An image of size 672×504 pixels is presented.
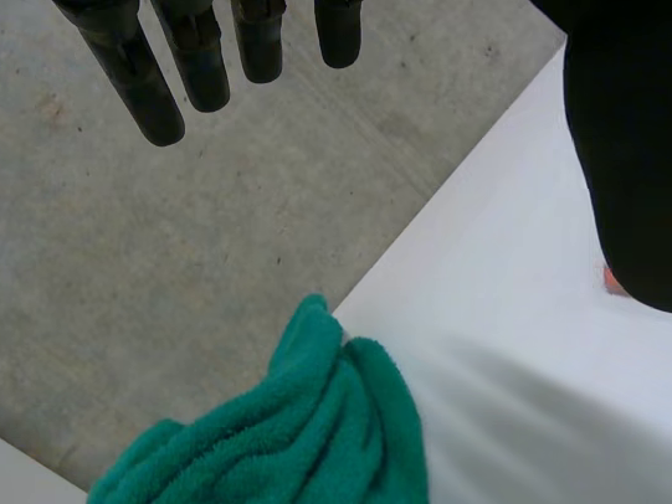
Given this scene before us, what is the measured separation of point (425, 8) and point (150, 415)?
642 millimetres

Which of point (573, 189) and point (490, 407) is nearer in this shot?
point (490, 407)

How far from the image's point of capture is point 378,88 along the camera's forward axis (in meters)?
0.650

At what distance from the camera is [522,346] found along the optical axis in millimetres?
293

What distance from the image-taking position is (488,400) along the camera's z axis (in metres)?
0.283

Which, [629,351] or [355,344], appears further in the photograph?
[355,344]

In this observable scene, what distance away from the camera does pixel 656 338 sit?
0.735 ft

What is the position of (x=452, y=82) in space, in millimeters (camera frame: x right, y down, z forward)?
(164, -237, 674)

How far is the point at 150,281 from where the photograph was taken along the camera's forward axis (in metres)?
0.600

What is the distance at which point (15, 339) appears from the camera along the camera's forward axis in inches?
22.46

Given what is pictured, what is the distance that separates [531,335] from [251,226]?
40.8 centimetres

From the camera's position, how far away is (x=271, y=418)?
11.33 inches

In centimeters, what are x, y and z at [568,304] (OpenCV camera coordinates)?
(14.1, 3.2, 28.9)

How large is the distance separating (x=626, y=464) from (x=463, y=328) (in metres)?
0.171

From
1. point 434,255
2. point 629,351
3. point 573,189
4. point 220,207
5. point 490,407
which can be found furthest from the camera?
point 220,207

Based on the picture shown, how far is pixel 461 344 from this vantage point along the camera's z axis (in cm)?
34.7

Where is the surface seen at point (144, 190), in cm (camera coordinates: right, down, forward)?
(-22.8, -7.4, 59.1)

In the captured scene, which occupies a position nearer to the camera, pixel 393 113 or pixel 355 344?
pixel 355 344

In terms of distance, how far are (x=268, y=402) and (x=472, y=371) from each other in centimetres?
13.2

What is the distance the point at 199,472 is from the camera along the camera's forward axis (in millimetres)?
251

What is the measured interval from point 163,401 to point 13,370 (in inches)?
6.70

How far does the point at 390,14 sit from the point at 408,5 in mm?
29

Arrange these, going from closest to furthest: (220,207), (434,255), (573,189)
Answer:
(573,189) → (434,255) → (220,207)
